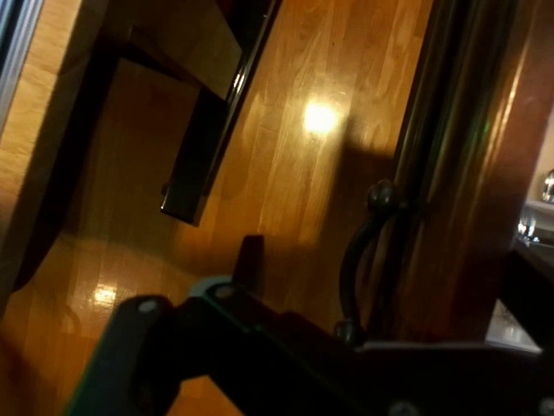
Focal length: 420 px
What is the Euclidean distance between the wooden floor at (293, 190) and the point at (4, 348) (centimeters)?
Roughly 82.0 centimeters in a straight line.
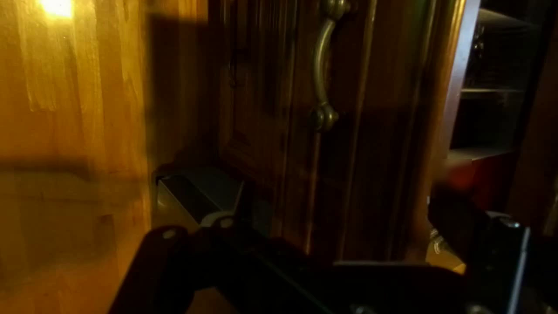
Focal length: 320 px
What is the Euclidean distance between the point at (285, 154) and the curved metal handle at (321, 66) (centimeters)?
Roughly 20.0 centimeters in a straight line.
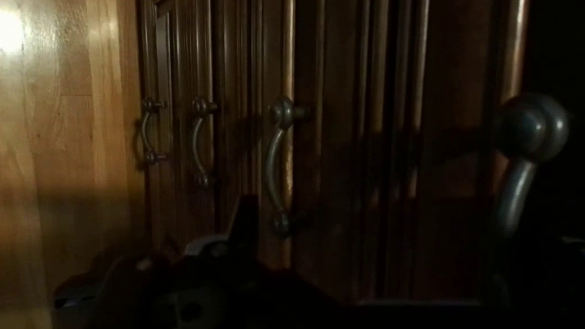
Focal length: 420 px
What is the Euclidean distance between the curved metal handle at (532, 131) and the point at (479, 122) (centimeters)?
Roughly 3.7 centimeters in a straight line.
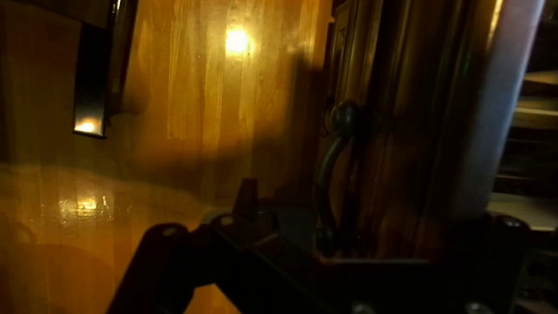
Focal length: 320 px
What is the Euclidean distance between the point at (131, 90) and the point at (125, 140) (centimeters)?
Roughly 14.5 centimeters in a straight line.
